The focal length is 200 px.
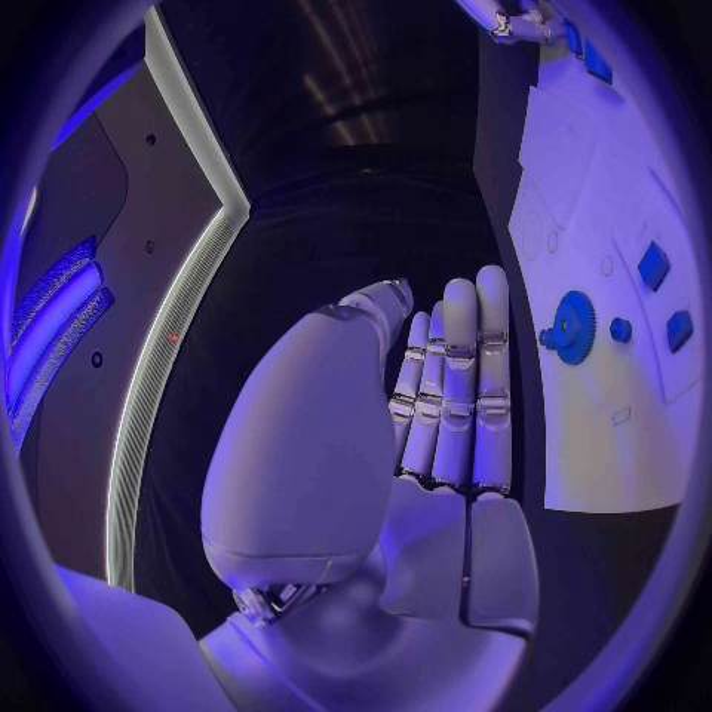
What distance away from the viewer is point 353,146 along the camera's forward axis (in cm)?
92.7

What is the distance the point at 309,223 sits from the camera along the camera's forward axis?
0.99 meters

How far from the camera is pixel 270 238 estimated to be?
104.1cm

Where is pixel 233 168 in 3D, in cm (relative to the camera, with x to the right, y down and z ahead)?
(-89.0, -107.5, 103.8)

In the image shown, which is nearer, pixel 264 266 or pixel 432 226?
pixel 432 226

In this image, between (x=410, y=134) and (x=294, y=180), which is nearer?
(x=410, y=134)

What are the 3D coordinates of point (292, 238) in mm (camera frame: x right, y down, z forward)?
(-354, -512, 986)

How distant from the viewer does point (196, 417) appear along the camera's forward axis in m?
0.80

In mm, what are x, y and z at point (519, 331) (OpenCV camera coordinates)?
(276, -35, 282)

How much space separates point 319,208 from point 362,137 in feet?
1.39

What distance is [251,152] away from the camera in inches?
38.79

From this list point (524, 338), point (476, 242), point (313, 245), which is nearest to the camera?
point (524, 338)

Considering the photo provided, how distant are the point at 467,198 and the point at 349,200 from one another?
619 mm

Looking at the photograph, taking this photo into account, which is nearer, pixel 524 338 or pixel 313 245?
pixel 524 338

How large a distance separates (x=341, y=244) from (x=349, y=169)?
1.641 feet

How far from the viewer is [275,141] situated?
942 mm

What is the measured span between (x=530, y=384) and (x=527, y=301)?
0.350 feet

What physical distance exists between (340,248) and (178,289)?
3.385 ft

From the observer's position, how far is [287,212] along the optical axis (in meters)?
1.08

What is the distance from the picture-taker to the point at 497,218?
35.9cm

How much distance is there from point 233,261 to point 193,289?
30.2 cm

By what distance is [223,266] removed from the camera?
1098 millimetres

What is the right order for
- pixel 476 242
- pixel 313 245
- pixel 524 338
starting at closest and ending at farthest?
pixel 524 338
pixel 476 242
pixel 313 245
